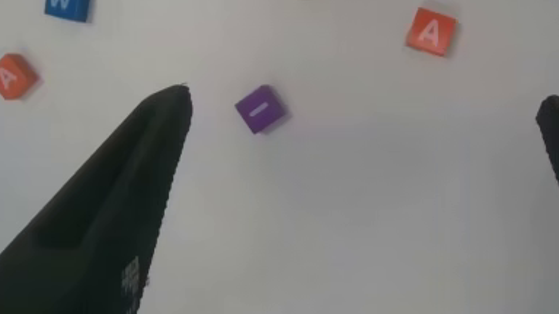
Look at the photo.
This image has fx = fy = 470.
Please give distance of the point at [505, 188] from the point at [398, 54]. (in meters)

Straight line: 0.138m.

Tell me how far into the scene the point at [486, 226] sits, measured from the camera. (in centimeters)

The camera is 37.4cm from the point at [486, 226].

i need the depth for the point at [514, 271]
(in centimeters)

Looks like 37.6cm.

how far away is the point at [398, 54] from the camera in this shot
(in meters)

That's 0.366m.

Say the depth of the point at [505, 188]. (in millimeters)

Its depth is about 365mm.

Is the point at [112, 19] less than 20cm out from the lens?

No

